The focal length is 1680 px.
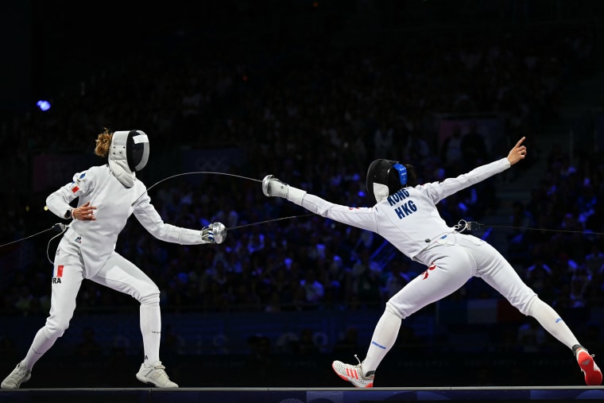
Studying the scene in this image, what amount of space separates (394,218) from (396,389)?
4.87 ft

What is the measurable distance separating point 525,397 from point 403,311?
1.40 metres

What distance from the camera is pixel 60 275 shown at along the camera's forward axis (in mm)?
9875

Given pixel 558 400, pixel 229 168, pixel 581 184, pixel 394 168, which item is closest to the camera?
pixel 558 400

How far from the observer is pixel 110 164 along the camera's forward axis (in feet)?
33.8

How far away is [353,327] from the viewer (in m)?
15.9

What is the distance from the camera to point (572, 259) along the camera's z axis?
16.7 meters

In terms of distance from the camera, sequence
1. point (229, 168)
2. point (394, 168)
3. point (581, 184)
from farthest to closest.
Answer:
point (229, 168), point (581, 184), point (394, 168)

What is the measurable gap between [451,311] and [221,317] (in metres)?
2.35

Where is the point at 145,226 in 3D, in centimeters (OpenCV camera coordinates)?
(-98, 16, 1057)

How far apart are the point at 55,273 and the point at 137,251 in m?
9.35

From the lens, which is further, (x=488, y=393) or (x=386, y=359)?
(x=386, y=359)

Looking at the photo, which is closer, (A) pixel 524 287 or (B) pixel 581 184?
(A) pixel 524 287

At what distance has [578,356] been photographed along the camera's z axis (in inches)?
348

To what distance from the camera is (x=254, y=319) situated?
16.3m

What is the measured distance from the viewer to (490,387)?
8.38 metres

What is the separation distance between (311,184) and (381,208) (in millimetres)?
10071

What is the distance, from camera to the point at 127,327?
1672 centimetres

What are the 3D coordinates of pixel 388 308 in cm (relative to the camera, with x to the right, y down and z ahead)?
(49, 61, 954)

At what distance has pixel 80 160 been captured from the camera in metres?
21.8

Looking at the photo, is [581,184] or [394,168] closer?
[394,168]

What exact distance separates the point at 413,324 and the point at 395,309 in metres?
6.33

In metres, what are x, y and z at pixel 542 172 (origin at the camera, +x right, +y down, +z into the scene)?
(2.96, -0.36, 20.62)
